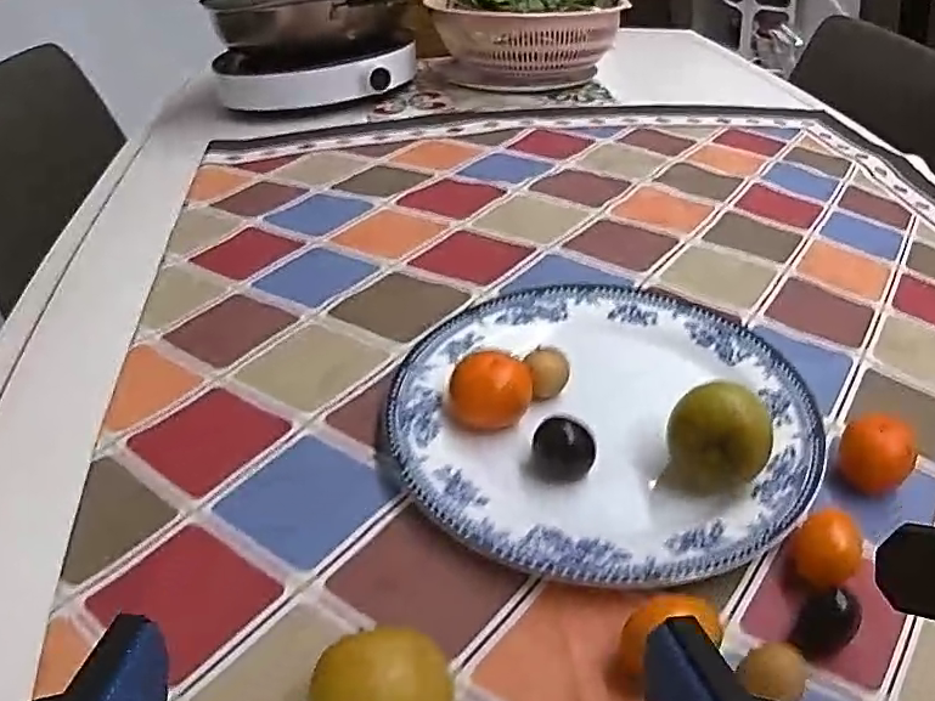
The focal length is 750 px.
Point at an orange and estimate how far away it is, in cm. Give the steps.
Position in the image: (490, 385)
Edge pixels: (448, 389), (533, 389)
Apparent size = 533 - 448 = 85 px
Physical size ~ 4.1 cm
Distance from the camera = focal length * physical size / apparent size = 750 * 4.1 / 85 = 36.2 cm
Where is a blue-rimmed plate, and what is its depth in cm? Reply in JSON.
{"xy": [640, 352], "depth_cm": 40.5}
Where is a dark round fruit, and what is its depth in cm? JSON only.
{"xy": [565, 451], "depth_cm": 32.6}
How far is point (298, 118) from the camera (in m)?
0.80
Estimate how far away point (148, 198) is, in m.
0.66
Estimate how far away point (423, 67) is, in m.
0.95
